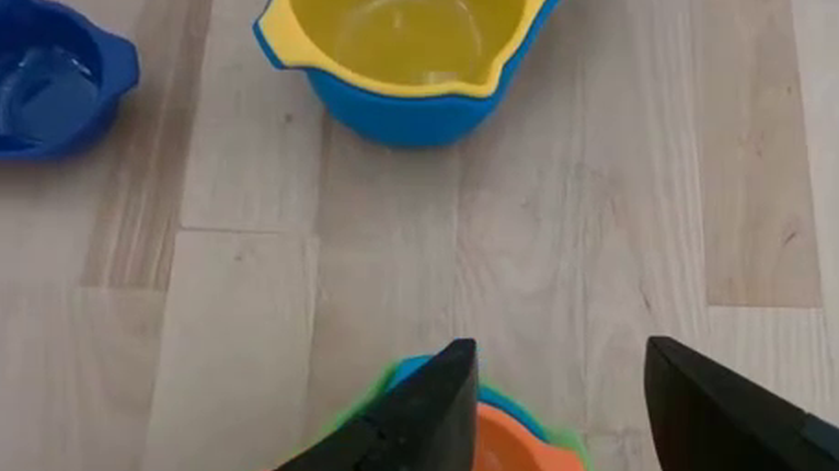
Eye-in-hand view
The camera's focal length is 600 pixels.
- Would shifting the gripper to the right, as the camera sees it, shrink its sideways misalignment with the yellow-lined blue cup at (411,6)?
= no
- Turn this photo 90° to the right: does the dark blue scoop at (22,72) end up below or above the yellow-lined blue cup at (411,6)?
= above
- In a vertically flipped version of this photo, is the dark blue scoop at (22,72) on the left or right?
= left
